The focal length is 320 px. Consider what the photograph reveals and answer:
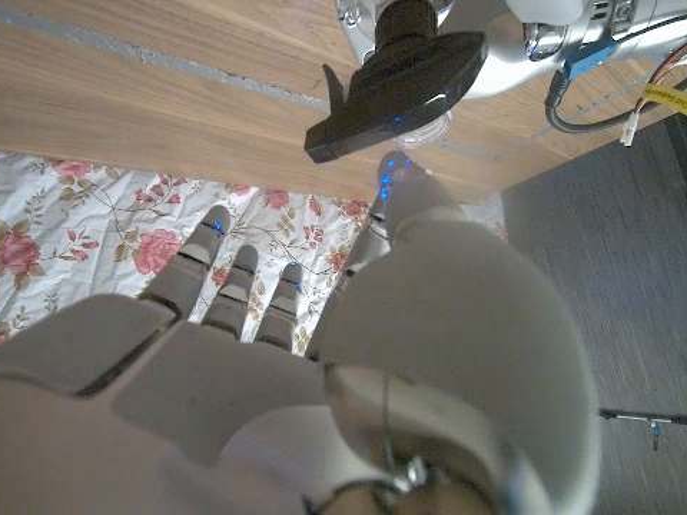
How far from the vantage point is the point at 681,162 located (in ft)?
5.148

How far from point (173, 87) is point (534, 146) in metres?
0.709

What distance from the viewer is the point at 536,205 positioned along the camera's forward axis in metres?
1.980

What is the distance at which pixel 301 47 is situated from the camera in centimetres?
37.8

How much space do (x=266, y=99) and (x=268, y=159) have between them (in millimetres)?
146

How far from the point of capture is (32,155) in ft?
1.456

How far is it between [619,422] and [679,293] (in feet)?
2.060

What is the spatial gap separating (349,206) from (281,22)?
1.616ft

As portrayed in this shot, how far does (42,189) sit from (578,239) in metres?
2.163

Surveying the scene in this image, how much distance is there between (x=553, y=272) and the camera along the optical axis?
6.231 ft

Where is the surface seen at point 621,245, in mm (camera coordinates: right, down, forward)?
(1314, -49, 1695)

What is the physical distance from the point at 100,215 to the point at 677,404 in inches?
87.94

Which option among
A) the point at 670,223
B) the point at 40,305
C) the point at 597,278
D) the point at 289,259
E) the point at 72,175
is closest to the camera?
the point at 40,305

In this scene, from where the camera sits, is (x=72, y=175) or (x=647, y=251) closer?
(x=72, y=175)

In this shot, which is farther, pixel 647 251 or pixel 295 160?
pixel 647 251

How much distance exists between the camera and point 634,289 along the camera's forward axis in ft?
5.435

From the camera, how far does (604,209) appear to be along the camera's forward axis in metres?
1.746

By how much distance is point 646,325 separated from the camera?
5.348 ft

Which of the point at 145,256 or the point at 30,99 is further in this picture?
the point at 145,256

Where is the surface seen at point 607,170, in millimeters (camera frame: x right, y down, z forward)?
(1282, -389, 1747)

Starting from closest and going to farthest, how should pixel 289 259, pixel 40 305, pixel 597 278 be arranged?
pixel 40 305 → pixel 289 259 → pixel 597 278

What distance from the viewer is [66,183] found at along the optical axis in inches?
18.50

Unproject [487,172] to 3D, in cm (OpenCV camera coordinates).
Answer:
(34.4, -19.0, 83.1)
